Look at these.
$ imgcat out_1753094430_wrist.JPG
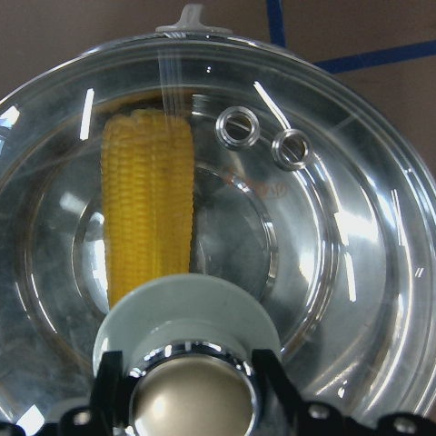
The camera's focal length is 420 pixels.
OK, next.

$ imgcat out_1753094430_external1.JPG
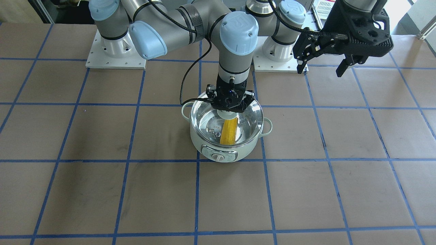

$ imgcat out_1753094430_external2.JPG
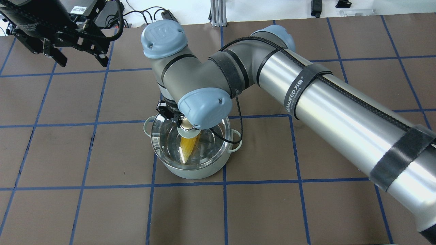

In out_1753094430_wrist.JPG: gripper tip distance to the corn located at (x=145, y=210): 0.088 metres
